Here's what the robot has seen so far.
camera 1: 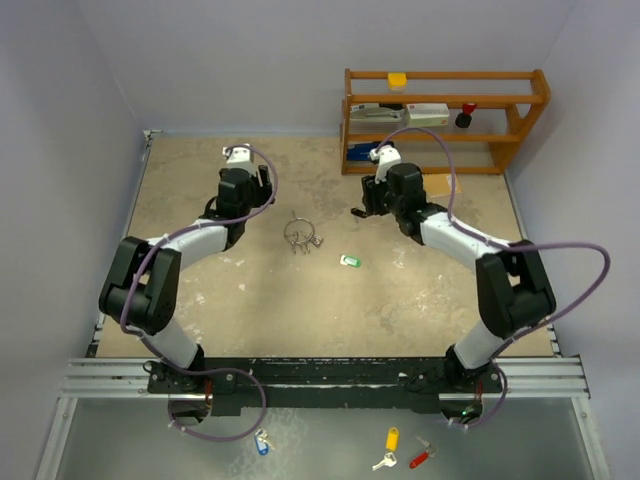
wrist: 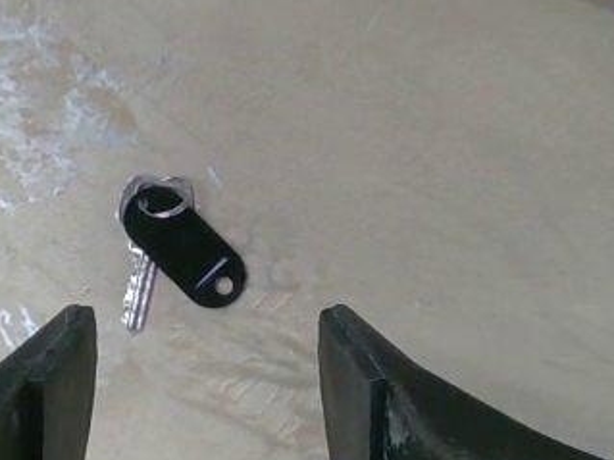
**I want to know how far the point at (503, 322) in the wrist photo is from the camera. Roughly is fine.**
10 in.

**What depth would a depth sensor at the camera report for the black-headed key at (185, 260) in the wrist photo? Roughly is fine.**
10 in.

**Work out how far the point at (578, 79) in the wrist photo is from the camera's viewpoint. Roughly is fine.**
11 in.

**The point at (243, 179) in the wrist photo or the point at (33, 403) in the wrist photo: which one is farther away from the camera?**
The point at (243, 179) in the wrist photo.

